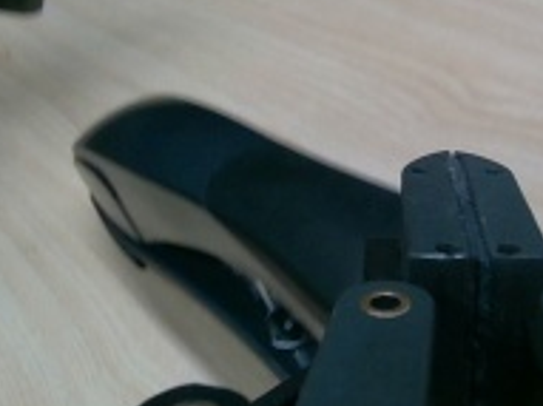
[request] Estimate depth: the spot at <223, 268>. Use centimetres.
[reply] 24.2 cm, roughly.
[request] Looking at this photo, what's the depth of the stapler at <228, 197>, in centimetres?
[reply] Estimated at 19.9 cm.
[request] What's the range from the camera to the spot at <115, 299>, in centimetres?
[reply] Roughly 27.8 cm from the viewpoint.
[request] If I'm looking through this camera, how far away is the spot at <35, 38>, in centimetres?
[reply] Around 47.7 cm.
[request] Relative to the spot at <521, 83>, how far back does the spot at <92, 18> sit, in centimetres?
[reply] Around 18.4 cm deeper.
